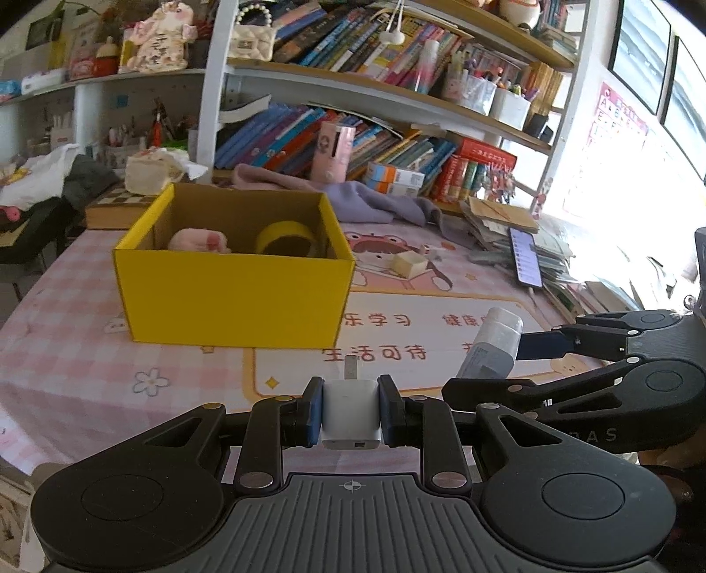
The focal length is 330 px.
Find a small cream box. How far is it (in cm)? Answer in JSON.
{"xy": [411, 265], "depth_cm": 54.9}
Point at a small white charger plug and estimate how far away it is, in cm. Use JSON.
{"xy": [351, 410], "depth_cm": 12.0}
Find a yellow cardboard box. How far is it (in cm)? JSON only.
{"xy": [234, 300], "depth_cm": 30.6}
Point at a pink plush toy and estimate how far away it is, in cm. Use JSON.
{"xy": [199, 241], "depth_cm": 37.1}
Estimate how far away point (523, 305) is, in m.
0.588
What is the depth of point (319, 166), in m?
0.730
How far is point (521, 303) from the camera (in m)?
0.596
